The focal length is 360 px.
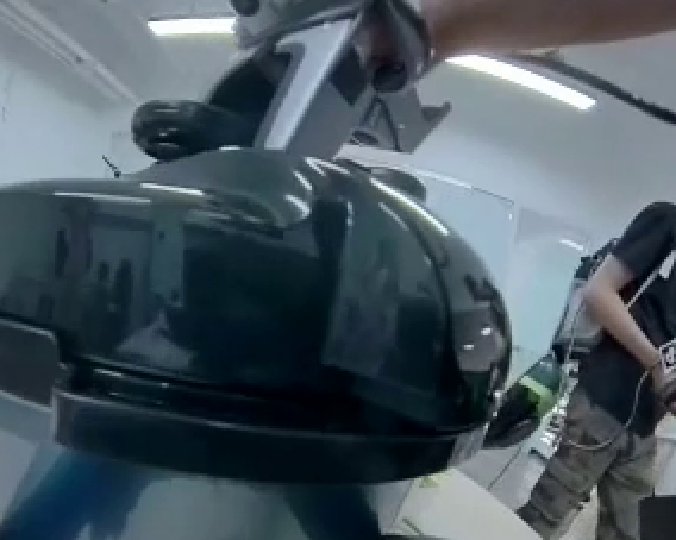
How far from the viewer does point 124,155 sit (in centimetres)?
401.5

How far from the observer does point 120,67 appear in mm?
3860

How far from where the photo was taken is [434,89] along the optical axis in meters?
4.20

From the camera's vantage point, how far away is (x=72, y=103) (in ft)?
11.21

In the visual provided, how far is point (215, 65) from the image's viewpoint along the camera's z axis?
4.09 meters

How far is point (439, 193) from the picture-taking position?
4158mm

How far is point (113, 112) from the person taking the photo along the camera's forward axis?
13.199 ft

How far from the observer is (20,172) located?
108.06 inches

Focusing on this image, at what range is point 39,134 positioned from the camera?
2.95m
